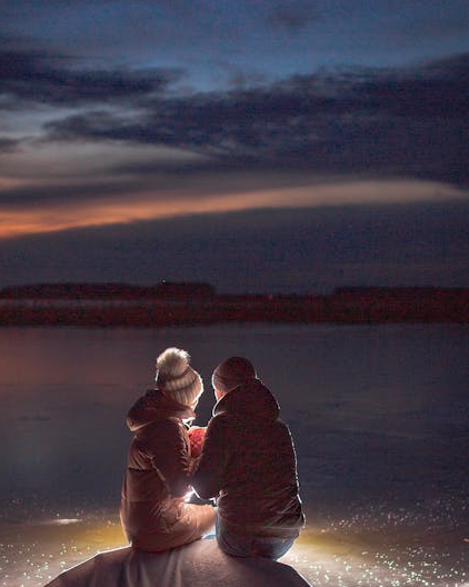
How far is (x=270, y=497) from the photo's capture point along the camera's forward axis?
6328mm

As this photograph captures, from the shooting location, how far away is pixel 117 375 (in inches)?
1142

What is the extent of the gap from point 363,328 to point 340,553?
230 ft

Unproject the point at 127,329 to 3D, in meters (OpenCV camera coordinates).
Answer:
(-6.79, 2.29, 68.23)

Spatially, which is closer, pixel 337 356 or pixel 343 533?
pixel 343 533

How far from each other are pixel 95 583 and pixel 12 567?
2211mm

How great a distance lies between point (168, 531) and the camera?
6377 mm

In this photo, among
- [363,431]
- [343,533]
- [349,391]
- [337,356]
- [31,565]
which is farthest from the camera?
[337,356]

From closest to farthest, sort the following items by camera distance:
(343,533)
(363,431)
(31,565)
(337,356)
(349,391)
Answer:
(31,565), (343,533), (363,431), (349,391), (337,356)

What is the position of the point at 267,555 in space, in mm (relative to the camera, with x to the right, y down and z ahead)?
(197, 1557, 6343)

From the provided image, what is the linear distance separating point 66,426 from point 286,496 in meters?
11.9

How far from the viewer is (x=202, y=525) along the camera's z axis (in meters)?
6.64

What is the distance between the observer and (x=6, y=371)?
3042cm

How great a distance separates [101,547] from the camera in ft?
29.6

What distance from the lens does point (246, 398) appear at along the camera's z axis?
6.34m

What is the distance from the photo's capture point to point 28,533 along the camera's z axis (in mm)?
9638

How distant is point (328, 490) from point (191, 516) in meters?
6.00

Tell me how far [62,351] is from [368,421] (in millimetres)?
23735

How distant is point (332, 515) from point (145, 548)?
188 inches

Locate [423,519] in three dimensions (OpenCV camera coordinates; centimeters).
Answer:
(188, 224, 1063)

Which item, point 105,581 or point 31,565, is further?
point 31,565

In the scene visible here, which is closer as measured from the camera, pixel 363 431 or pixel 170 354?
pixel 170 354

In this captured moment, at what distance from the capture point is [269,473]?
6367 mm
